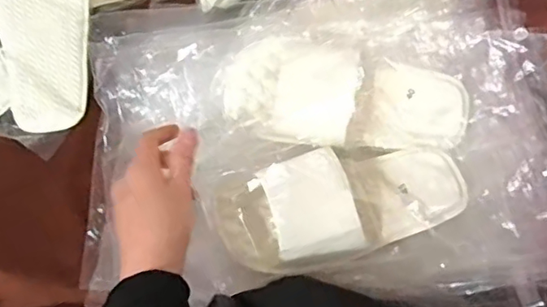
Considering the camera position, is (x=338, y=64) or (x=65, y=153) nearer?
(x=338, y=64)

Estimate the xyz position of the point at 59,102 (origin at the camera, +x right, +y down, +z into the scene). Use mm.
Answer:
(-220, -52, 554)

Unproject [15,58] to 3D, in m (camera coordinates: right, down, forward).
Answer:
(-0.269, -0.099, 0.561)

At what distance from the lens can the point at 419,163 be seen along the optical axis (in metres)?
0.502

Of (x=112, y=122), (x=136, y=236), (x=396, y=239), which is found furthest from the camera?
(x=112, y=122)

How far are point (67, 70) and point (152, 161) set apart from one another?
20.3 centimetres

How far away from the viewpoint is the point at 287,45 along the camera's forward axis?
1.670ft

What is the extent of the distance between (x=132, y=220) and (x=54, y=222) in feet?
0.550

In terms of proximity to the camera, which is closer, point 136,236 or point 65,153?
point 136,236

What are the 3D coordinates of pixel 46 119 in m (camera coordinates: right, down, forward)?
(-0.233, -0.035, 0.553)

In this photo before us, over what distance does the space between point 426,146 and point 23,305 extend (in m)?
0.396

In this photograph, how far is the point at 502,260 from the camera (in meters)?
0.455

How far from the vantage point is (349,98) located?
47.4 centimetres

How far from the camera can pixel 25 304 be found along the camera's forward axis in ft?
1.575

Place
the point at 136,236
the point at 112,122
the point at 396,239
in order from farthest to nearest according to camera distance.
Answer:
the point at 112,122
the point at 396,239
the point at 136,236

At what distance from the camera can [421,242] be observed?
18.49 inches

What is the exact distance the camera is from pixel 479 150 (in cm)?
51.1

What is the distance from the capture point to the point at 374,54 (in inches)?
20.29

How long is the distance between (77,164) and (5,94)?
108mm

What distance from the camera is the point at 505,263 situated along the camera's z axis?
45.1 cm

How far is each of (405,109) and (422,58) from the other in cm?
5.5

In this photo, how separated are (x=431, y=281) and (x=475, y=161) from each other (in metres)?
0.126

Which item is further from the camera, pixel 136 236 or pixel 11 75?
pixel 11 75
